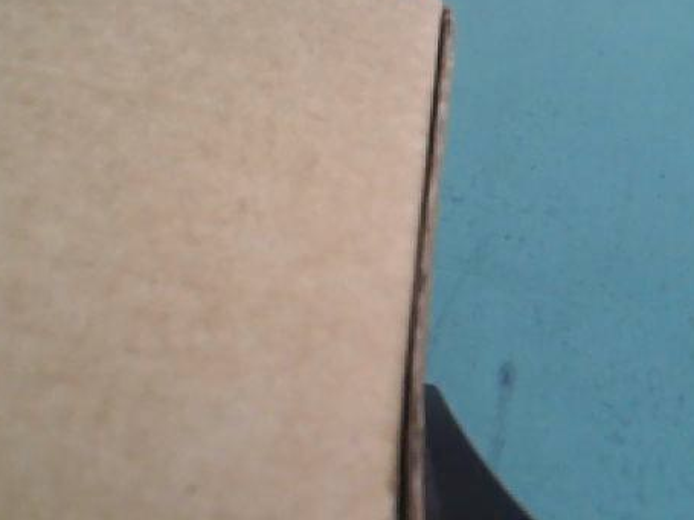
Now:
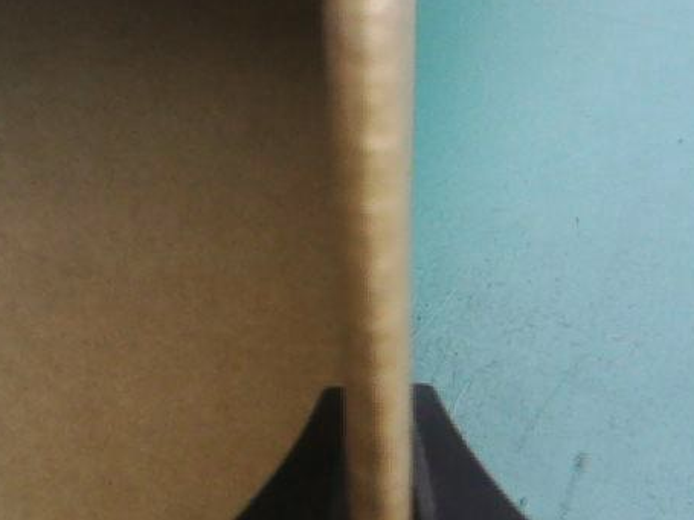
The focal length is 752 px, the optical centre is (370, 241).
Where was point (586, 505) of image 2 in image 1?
[526, 434]
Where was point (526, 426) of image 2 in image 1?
[427, 339]
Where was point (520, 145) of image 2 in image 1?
out of view
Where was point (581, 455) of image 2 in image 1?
[506, 366]
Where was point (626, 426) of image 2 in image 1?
[557, 318]
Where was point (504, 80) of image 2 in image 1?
out of view
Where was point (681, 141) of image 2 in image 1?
out of view
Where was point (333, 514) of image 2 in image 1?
on the gripper
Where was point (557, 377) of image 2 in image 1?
[457, 268]
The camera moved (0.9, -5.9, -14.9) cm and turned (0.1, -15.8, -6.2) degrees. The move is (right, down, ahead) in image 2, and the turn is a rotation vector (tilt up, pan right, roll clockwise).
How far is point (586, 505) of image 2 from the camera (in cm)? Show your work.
Match in image 1: (526, 434)
Lens distortion: small
Without the rotation = (526, 434) rotated by (-0.1, 15.8, 6.2) degrees = (736, 484)
Shift in x = 736 - 586 = 150 px
Pixels from centre = 736 - 370 = 366 px
Depth = (focal length * move right - pixels from centre * move ahead) / shift = (752 * 0.9 - 366 * (-14.9)) / 150 = (676.8 - (-5453.4)) / 150 = 6130.2 / 150 = 40.9 cm
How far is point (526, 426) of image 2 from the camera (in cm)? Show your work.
Match in image 1: (427, 339)
Lens distortion: small
Without the rotation = (427, 339) rotated by (-0.1, 15.8, 6.2) degrees = (633, 364)
Shift in x = 633 - 526 = 107 px
Pixels from centre = 633 - 370 = 263 px
Depth = (focal length * move right - pixels from centre * move ahead) / shift = (752 * 0.9 - 263 * (-14.9)) / 107 = (676.8 - (-3918.7)) / 107 = 4595.5 / 107 = 42.9 cm
